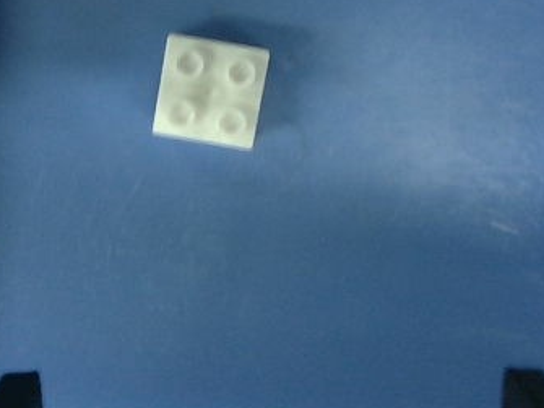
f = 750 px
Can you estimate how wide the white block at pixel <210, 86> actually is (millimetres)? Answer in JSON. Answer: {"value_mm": 32}
